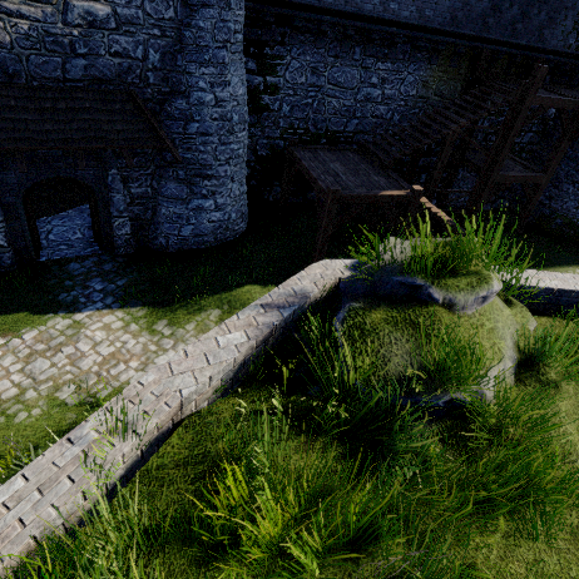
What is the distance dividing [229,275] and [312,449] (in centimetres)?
939

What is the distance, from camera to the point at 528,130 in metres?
19.1

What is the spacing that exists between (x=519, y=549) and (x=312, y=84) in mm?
14952

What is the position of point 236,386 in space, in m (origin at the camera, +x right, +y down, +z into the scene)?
(-0.64, 1.16, 5.03)

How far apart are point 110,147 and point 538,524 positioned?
11455 millimetres

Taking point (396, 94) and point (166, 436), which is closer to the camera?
point (166, 436)

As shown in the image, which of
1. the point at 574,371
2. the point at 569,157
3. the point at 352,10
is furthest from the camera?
the point at 569,157

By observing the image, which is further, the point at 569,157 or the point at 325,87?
the point at 569,157

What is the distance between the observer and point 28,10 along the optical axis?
8837 mm

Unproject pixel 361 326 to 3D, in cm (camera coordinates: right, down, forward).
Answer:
(84, 40, 463)

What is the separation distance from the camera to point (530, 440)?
4141 millimetres

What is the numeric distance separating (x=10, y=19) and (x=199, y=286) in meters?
7.83

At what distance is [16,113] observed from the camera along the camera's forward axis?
9607 millimetres

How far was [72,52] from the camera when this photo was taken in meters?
9.68

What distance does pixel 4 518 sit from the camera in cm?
314

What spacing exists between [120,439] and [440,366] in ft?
10.4

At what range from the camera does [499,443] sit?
4.12 meters

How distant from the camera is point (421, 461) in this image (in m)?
3.66

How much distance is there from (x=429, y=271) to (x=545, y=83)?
1857 cm

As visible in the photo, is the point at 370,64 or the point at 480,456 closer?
the point at 480,456

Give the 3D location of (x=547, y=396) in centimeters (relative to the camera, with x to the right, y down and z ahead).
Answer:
(271, 111, 425)

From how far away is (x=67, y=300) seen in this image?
38.1ft

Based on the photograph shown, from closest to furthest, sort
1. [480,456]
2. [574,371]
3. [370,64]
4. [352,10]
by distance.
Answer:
[480,456] < [574,371] < [352,10] < [370,64]
